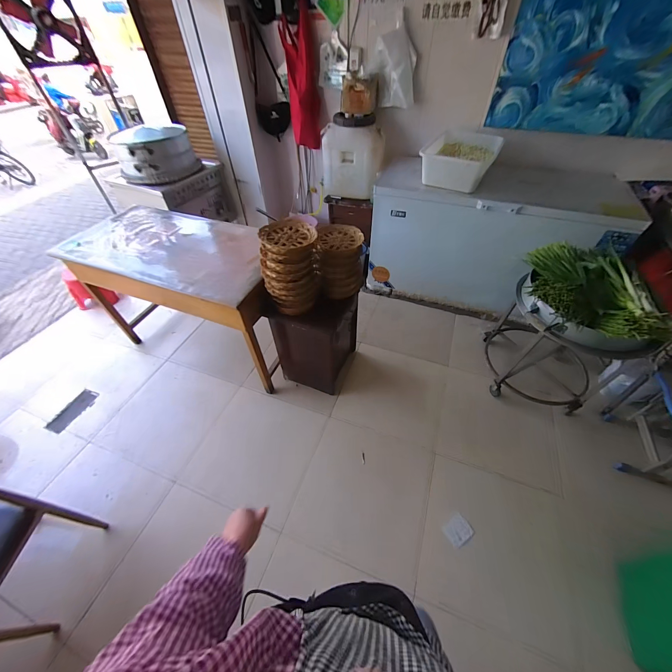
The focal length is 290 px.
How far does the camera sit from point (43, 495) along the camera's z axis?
4.569 feet

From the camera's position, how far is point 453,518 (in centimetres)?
133.7

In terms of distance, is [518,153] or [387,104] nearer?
[518,153]

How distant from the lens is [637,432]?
152.2 cm

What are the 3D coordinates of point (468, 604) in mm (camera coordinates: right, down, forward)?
(531, 1077, 1156)

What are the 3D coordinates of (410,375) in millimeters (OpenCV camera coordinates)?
(465, 243, 1797)

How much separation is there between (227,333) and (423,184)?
159.3cm

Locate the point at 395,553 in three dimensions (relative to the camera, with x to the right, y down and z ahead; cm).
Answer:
(26.9, 97.5, 129.3)

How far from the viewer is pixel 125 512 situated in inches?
54.70

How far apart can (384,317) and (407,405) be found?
729 mm

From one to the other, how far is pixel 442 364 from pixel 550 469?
2.451ft

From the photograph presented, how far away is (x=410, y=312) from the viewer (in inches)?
77.90

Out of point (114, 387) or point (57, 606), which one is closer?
point (57, 606)

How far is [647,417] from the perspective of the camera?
157.7cm

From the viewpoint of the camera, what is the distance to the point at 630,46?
159.3 centimetres

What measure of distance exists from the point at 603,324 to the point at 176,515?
2.103 m

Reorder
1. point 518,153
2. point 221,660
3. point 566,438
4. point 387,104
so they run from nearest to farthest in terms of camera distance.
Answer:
1. point 221,660
2. point 566,438
3. point 518,153
4. point 387,104

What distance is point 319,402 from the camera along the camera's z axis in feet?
5.708

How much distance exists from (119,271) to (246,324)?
0.795m

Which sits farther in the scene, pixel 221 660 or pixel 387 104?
pixel 387 104

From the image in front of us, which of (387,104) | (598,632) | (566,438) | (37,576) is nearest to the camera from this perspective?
(598,632)

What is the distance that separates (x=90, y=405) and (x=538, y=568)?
2455mm

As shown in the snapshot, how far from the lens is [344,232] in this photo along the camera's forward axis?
1.336 m
